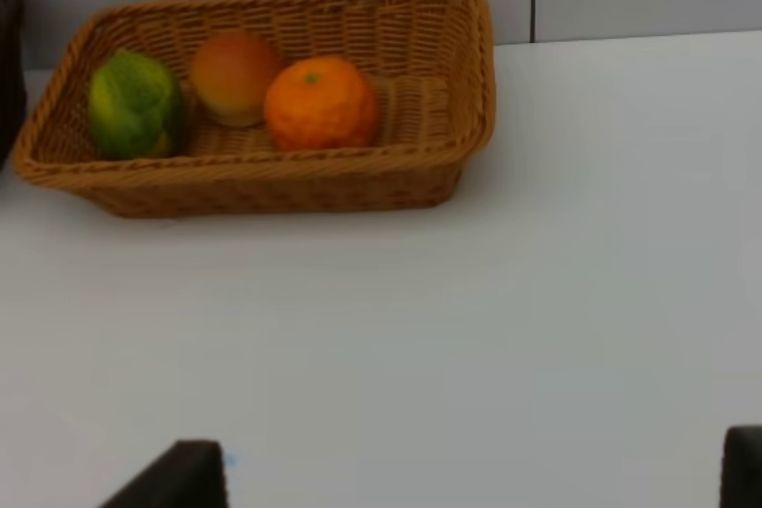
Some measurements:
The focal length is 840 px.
(1) What forward advance puts the fingertips level with the round orange fruit at pixel column 323, row 105?
A) 8.9 inches
B) 17.1 inches
C) 4.7 inches
Solution: B)
(2) For this frame, decide whether the end effector is aligned with the round orange fruit at pixel column 323, row 105 to within 1.9 inches.
A) No
B) Yes
Solution: A)
